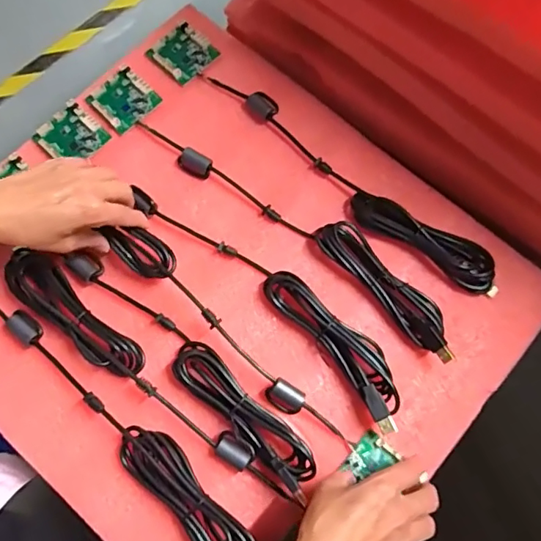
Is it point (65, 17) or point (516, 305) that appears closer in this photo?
point (516, 305)

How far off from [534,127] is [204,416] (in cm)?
37.7

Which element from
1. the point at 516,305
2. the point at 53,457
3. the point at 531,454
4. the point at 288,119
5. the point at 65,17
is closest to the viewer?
the point at 53,457

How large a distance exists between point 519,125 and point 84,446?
0.46 m

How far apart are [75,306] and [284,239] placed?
0.660ft

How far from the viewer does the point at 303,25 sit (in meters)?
0.51

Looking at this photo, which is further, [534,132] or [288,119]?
[288,119]

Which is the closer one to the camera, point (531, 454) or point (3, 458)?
point (3, 458)

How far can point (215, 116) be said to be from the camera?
20.47 inches

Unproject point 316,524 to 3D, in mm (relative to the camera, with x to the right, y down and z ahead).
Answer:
(31, 171, 338)

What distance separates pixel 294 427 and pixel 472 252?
234 millimetres

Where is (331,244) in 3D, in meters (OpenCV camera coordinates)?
(0.058, -0.025, 0.479)

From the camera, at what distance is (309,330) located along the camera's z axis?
0.46 m

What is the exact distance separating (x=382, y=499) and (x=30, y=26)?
1451 millimetres

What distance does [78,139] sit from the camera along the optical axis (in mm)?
512

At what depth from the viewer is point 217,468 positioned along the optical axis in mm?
431

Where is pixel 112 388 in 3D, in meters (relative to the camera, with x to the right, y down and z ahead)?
(-0.139, 0.104, 0.443)

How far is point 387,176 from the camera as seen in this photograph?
1.700ft

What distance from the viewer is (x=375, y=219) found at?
487 millimetres

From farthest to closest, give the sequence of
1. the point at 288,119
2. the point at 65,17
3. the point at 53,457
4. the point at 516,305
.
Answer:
the point at 65,17
the point at 288,119
the point at 516,305
the point at 53,457

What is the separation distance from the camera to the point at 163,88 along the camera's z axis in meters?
0.53

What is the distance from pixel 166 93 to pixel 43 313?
0.842ft

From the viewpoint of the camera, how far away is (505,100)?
42.6cm
